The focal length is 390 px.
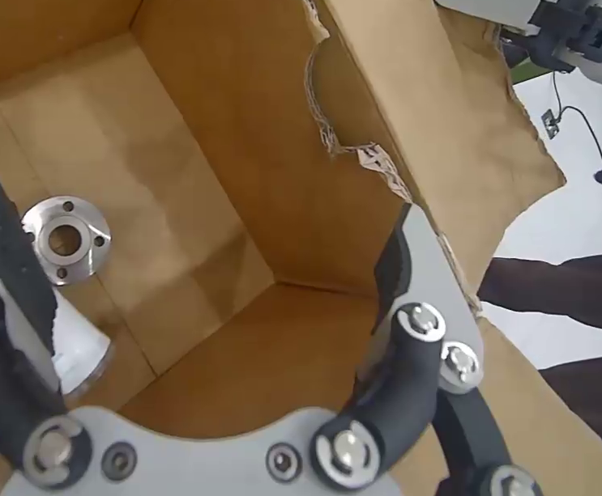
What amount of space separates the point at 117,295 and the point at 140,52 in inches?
7.07

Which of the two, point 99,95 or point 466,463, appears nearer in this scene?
point 466,463

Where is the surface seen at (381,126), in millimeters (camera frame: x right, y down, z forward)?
(35, -54, 178)

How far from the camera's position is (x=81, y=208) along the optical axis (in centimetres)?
22.1

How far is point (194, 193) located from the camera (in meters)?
0.28

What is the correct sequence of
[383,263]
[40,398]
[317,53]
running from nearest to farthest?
[40,398], [383,263], [317,53]

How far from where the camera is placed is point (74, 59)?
22.6cm

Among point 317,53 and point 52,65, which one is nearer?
point 317,53

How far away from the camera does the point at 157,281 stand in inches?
10.40

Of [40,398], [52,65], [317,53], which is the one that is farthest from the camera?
[52,65]

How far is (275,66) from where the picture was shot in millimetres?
190

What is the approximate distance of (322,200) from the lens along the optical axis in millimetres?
227

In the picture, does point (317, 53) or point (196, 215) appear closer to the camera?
point (317, 53)

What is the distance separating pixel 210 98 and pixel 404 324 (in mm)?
202

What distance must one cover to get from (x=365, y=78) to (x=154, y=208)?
167mm

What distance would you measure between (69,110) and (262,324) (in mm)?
196

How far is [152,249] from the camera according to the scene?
26.2cm

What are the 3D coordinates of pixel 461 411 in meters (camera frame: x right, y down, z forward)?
(0.031, 0.032, 0.089)

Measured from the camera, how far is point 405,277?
4.12 inches

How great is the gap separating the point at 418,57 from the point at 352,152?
0.190 feet

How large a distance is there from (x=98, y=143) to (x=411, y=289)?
0.23 meters

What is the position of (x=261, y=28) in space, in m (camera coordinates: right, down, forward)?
(-0.017, -0.109, 0.181)

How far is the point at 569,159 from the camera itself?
2.17 m
